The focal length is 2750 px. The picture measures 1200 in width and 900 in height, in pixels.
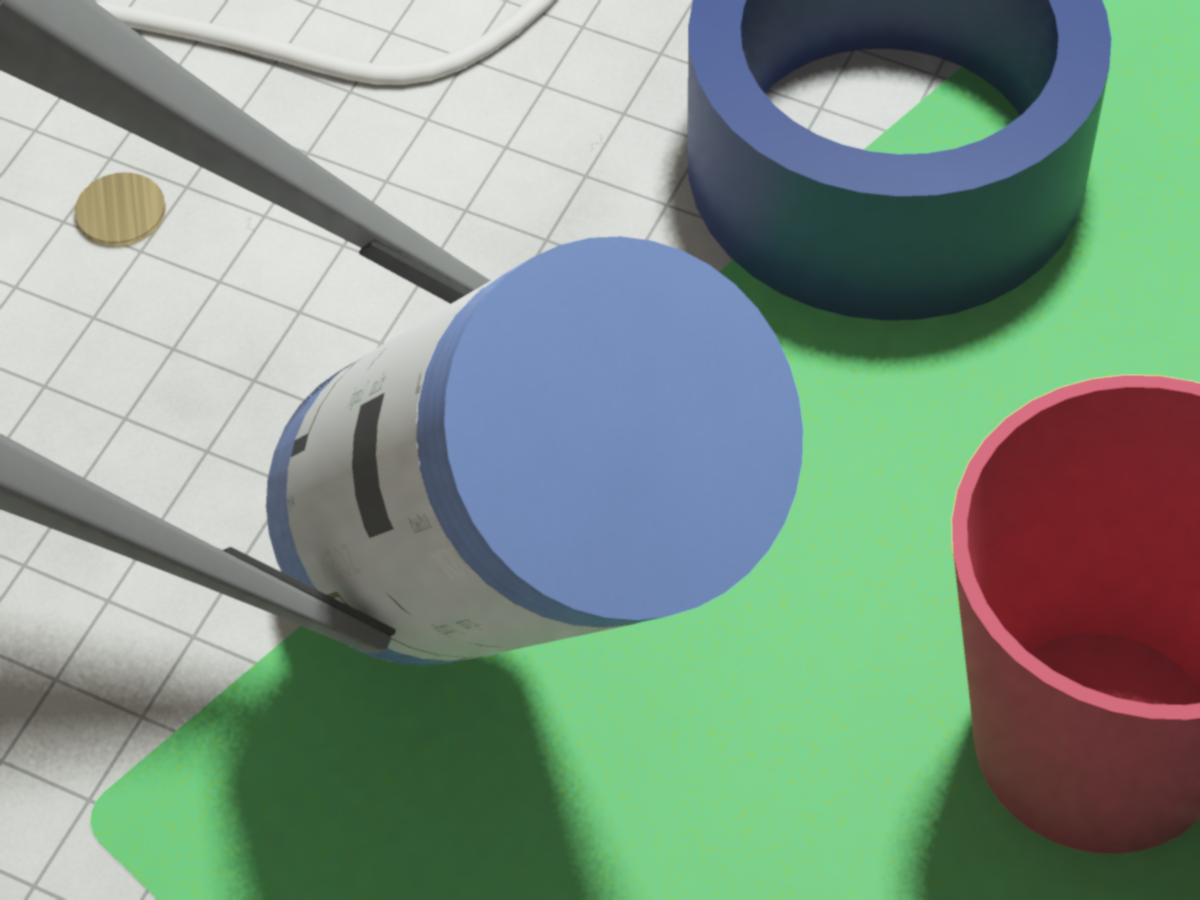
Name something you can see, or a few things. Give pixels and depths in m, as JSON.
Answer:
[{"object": "bottle", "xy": [545, 456], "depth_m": 0.460}]

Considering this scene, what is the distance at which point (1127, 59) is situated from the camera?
0.716 meters

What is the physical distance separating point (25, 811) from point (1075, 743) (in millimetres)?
229

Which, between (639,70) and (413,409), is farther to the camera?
(639,70)

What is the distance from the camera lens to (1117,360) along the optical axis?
66.3 centimetres

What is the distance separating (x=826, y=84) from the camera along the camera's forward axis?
2.342ft

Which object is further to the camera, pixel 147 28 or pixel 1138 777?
pixel 147 28

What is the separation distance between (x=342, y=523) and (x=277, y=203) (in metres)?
0.070

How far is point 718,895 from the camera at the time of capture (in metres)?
0.587

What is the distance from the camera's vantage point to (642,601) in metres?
0.463

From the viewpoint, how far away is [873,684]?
24.20 inches

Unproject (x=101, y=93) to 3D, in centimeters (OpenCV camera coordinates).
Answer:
(-9.5, -6.8, 52.3)

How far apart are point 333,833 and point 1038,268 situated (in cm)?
22.4

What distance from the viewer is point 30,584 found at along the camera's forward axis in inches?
24.98

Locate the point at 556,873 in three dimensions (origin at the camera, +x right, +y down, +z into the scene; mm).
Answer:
(-9, 91, 591)

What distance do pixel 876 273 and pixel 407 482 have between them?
0.212 metres

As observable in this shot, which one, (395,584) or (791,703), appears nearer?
(395,584)

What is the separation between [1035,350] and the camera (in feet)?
2.181
